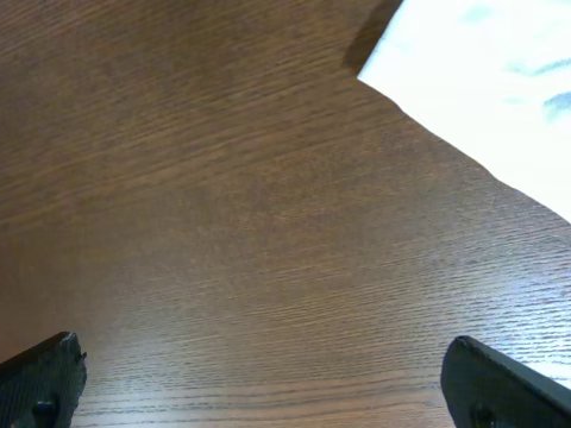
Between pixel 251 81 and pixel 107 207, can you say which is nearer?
pixel 251 81

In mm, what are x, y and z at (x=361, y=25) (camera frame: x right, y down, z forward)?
(37, -92, 190)

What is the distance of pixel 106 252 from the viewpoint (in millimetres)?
248

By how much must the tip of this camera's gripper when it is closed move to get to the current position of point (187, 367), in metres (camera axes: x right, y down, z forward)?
(-0.062, 0.071, 0.166)

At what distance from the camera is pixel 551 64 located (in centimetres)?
17.5

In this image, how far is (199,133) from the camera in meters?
0.217

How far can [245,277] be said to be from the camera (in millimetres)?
236

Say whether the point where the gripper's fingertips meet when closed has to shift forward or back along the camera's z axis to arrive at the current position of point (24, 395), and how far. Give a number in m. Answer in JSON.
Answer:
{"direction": "back", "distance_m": 0.026}

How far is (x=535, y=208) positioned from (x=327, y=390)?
159 millimetres

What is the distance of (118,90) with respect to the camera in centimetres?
21.8

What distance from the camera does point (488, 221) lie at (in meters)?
0.205

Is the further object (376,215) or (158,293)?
(158,293)

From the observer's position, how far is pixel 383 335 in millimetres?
231

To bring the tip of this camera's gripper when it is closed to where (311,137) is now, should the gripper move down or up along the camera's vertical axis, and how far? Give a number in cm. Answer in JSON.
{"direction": "up", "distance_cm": 7.6}

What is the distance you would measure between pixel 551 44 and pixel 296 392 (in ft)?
0.764

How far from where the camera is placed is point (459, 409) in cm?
9.1

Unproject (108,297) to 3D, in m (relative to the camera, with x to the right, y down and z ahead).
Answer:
(-0.121, 0.057, 0.257)

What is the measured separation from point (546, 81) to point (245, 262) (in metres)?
0.175

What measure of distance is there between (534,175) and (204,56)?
177 mm

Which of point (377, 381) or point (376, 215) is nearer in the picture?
point (376, 215)

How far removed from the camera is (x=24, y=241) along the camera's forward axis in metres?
0.257

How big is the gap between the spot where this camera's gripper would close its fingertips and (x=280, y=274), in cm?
13.7

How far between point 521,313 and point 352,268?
0.093 metres

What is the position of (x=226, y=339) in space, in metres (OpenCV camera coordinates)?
(-0.039, 0.082, 0.250)
